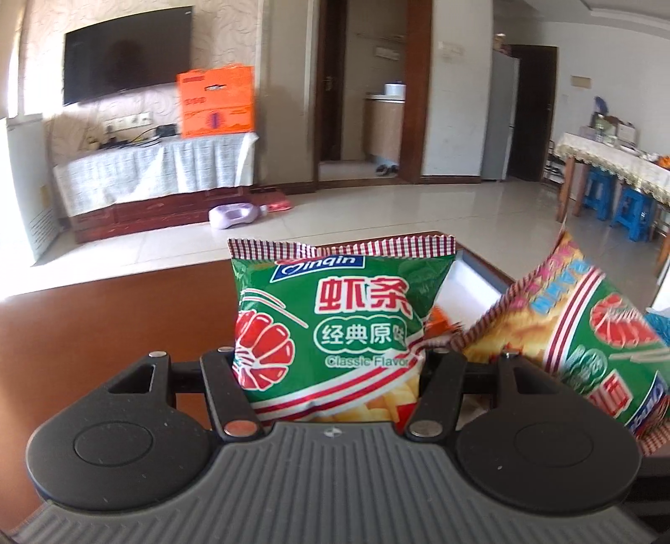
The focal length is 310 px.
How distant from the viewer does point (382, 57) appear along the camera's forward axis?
127.02 inches

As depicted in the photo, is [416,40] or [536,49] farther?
[536,49]

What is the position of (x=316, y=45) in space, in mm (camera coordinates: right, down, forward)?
(-123, -1536, 1825)

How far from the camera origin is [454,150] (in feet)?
9.058

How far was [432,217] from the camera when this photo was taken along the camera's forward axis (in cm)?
198.4

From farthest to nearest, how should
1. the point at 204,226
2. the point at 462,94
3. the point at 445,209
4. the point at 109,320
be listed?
the point at 462,94 → the point at 445,209 → the point at 204,226 → the point at 109,320

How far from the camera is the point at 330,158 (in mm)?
3678

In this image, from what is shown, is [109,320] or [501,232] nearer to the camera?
[109,320]

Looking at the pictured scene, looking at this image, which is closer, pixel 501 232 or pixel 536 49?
pixel 501 232

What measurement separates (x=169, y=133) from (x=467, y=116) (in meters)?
2.634

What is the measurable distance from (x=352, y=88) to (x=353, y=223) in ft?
7.853

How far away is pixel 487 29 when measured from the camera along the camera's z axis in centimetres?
219.2

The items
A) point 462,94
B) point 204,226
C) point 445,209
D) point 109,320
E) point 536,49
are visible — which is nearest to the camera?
point 109,320

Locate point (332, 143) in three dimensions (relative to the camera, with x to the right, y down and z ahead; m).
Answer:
(-0.011, -1.430, 3.594)

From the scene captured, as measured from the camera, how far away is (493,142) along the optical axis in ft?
9.680

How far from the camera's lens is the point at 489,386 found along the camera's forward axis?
8.4 centimetres

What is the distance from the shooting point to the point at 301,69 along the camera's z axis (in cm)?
189.1

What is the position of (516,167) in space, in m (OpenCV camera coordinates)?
(2.724, -1.396, 3.891)

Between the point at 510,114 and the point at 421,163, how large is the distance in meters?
1.461

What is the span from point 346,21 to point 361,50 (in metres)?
0.425

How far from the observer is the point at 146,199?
1.568 meters

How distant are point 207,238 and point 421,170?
201.8 centimetres

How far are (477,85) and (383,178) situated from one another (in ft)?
4.630
